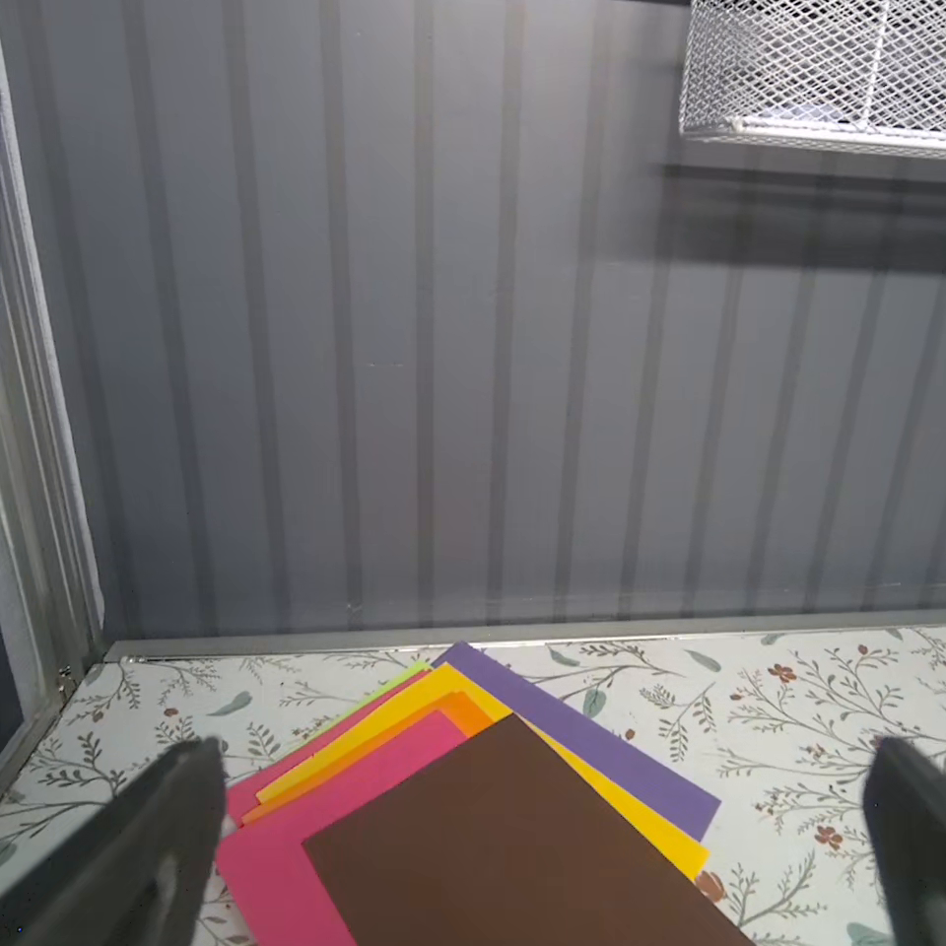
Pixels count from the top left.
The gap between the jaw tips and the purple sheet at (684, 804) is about 35.9 cm.
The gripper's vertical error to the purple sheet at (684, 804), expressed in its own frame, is 29.4 cm down.
